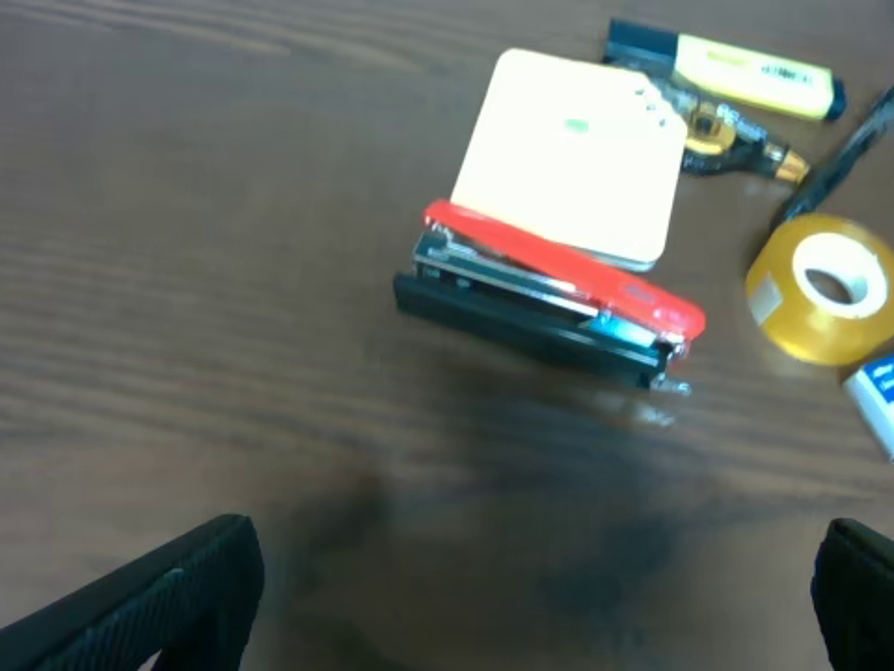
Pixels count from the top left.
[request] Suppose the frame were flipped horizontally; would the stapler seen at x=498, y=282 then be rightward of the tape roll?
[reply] yes
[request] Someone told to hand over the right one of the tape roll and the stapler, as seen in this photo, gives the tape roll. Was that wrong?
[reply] no
